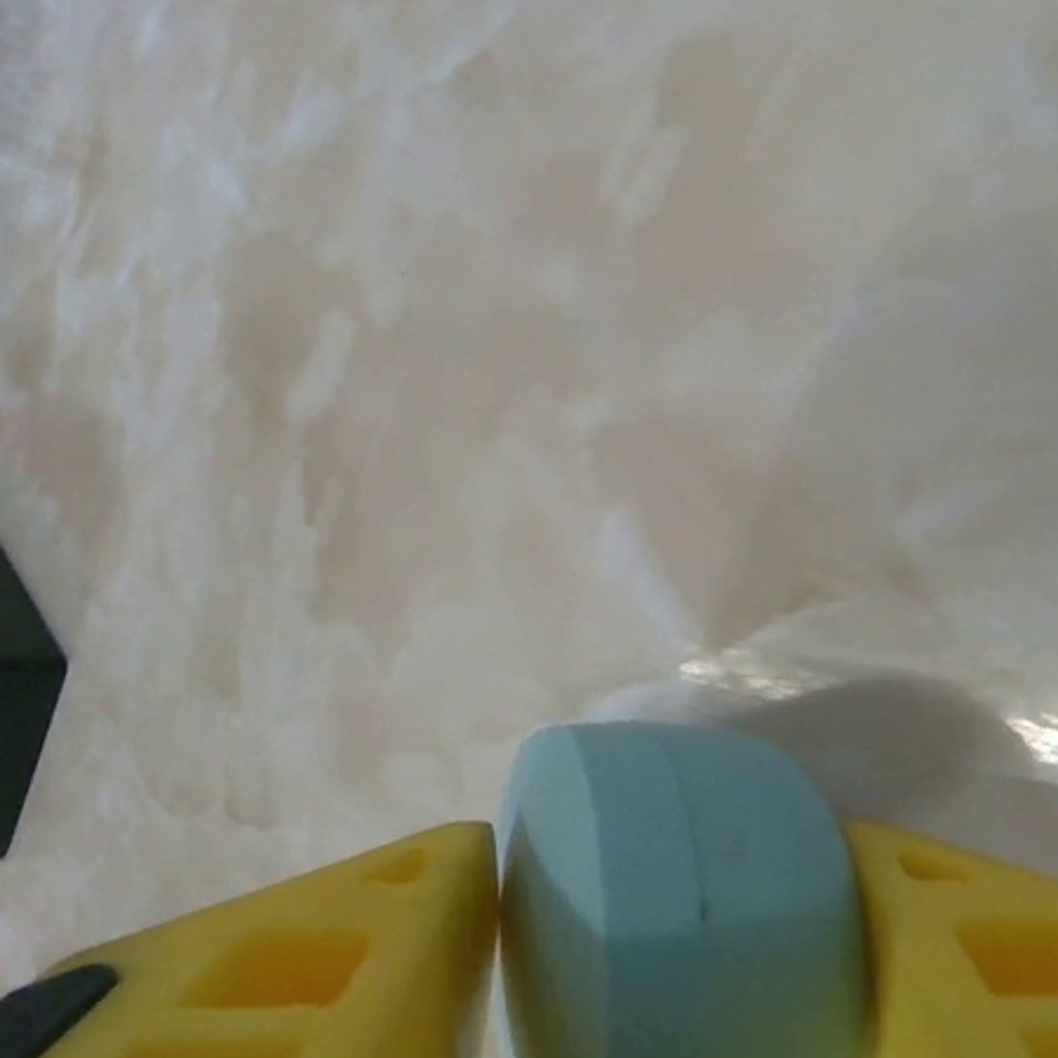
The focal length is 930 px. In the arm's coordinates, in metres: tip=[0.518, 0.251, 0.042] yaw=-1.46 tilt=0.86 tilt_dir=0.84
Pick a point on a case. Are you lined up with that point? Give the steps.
Case: at (680, 887)
Spot straight below the gripper: (662, 869)
Offset right in the picture ≈ 0.010 m
Offset up in the picture ≈ 0.002 m
Picture right, in the arm's axes = (cos(yaw), sin(yaw)) = (cos(-1.46), sin(-1.46)) = (0.111, -0.994)
Picture up, in the arm's axes = (-sin(yaw), cos(yaw)) = (0.994, 0.111)
Move = offset right × picture right + offset up × picture up = 0.010 × (0.111, -0.994) + 0.002 × (0.994, 0.111) = (0.003, -0.010) m
Target = tip + move = (0.518, 0.251) + (0.003, -0.010) = (0.521, 0.241) m
Distance to move = √(0.003² + (-0.010)²) = 0.010 m
Lined up (within 0.02 m)? 0.010 < 0.02, so yes
